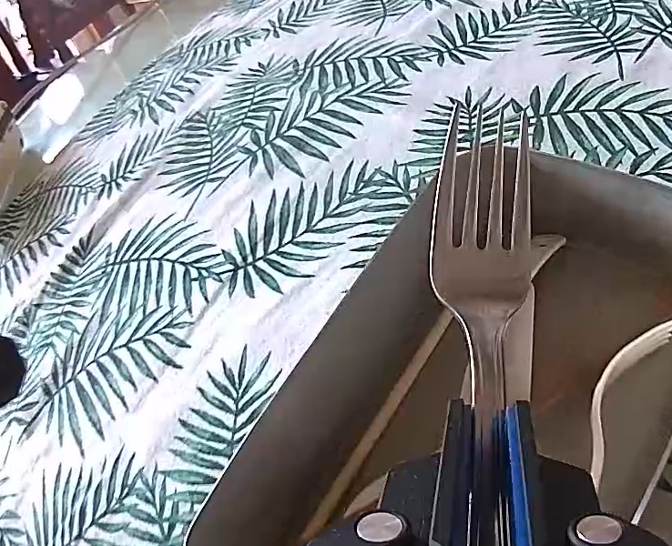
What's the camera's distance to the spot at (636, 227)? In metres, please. The spot at (636, 227) sits about 0.198 m away.
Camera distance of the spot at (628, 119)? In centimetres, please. 27.5 cm.
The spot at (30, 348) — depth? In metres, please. Around 0.361 m.
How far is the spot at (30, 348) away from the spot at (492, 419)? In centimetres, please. My estimate is 35.6 cm.
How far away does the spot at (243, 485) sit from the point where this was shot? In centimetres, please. It's roughly 18.2 cm from the lens.
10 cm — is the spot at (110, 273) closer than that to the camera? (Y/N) N
